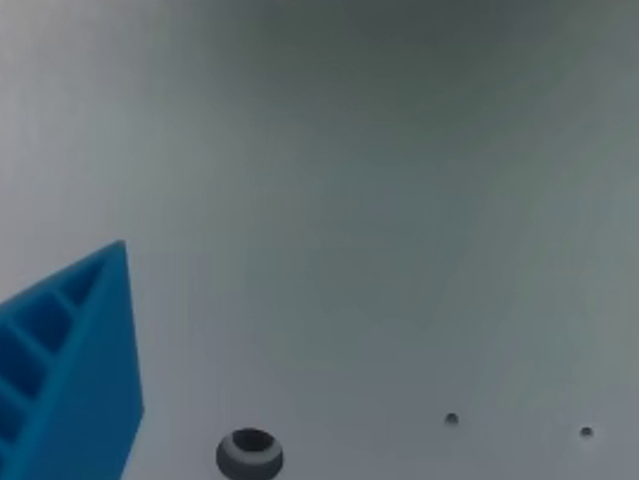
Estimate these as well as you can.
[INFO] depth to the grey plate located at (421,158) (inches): 14
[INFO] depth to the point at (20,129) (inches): 14
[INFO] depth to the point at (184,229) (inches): 14
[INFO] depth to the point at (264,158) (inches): 14
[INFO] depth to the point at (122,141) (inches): 14
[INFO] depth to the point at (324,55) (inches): 13
